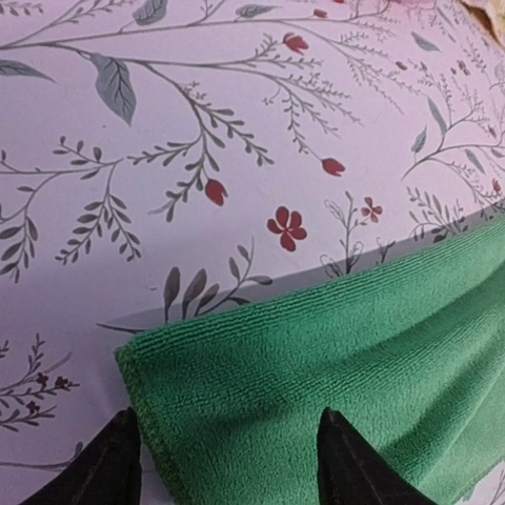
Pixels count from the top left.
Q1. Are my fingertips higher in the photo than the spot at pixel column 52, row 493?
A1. Yes.

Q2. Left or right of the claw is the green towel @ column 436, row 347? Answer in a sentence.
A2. To center on the green towel @ column 436, row 347, the arm must translate right.

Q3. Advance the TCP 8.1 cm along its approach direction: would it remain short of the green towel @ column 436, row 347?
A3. no

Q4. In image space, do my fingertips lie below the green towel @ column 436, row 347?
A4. Yes.

